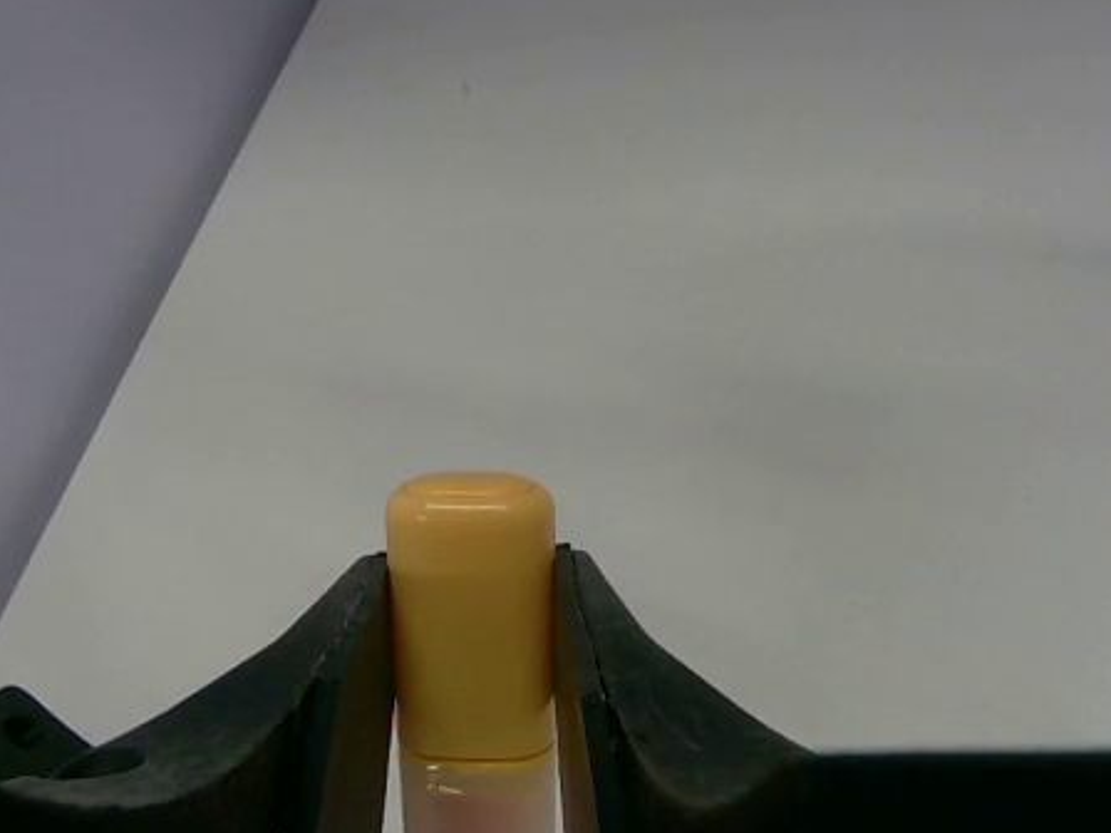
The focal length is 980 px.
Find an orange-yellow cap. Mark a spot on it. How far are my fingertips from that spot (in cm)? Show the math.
Where the fingertips would meet: pixel (476, 580), depth ≈ 14.9 cm
Orange-yellow cap: pixel (469, 534), depth ≈ 13.4 cm
Forward = object depth - fingertip depth = 13.4 - 14.9 = -1.5 cm
Right of the fingertips ≈ 0.0 cm
Down from the fingertips ≈ -0.8 cm
Total distance = sqrt(forward^2 + right^2 + down^2) = sqrt((-1.5)^2 + 0.0^2 + (-0.8)^2) = 1.7 cm
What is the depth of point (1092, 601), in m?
0.288
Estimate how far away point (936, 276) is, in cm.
35.6
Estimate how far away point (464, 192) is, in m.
0.513
